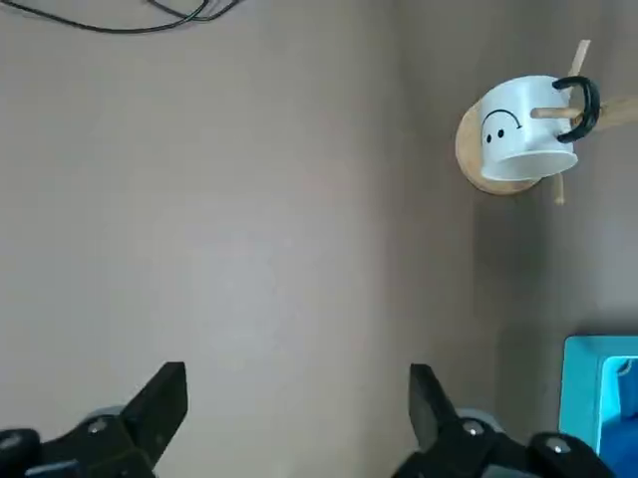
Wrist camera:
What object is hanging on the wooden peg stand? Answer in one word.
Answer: mug
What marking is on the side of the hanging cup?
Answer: a simple upside-down smiley face
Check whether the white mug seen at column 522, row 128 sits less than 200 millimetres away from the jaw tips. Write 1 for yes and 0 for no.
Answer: 0
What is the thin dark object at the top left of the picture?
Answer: It is a black cable lying in a loose curve.
